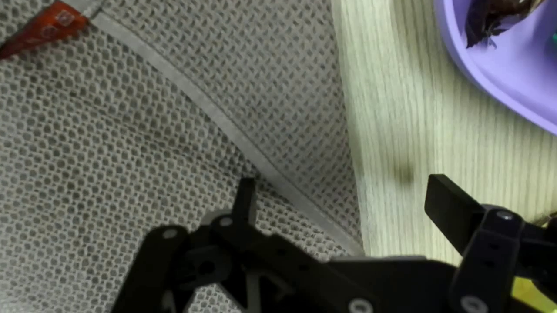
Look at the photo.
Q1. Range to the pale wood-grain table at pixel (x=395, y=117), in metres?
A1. It's roughly 0.166 m from the lens.

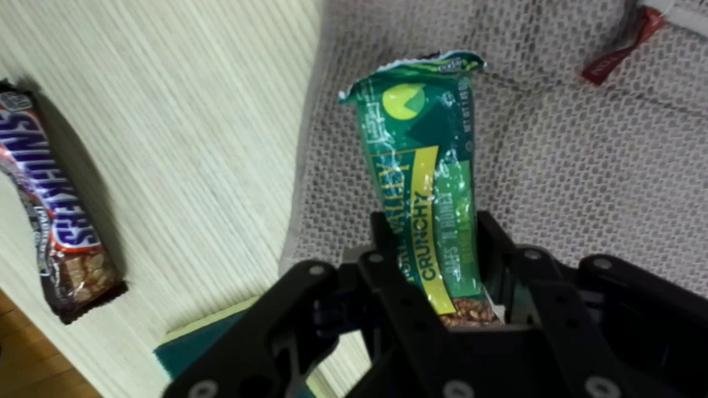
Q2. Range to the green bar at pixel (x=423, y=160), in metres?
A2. It's roughly 0.137 m from the lens.

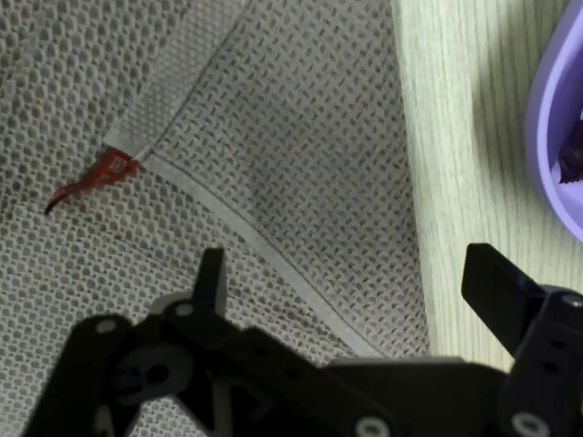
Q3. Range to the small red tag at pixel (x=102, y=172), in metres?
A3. It's roughly 0.171 m from the lens.

